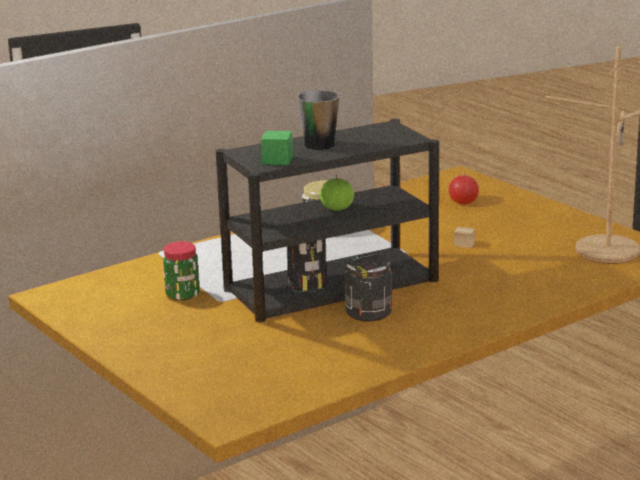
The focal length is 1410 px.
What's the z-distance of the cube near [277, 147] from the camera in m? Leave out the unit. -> 2.48
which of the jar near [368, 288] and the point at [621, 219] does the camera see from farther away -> point at [621, 219]
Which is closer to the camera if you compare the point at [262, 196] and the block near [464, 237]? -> block near [464, 237]
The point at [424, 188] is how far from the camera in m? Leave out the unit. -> 3.17
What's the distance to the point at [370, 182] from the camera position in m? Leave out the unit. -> 3.62
